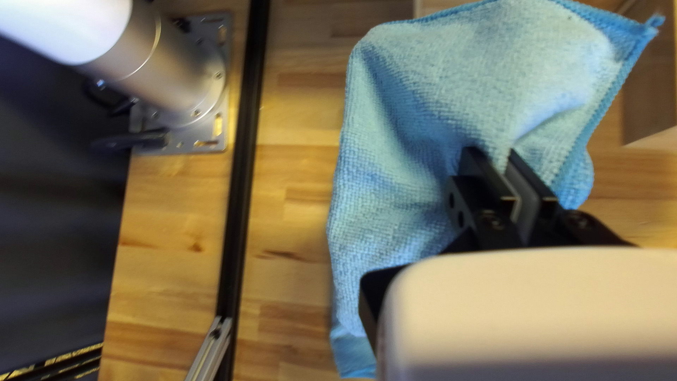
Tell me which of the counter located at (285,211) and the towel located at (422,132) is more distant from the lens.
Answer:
counter
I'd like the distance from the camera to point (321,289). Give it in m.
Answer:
0.412
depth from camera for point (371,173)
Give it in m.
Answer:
0.168
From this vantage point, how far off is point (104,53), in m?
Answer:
0.334
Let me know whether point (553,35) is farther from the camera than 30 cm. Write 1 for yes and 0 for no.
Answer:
0
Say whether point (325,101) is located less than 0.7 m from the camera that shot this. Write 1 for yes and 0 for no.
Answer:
1
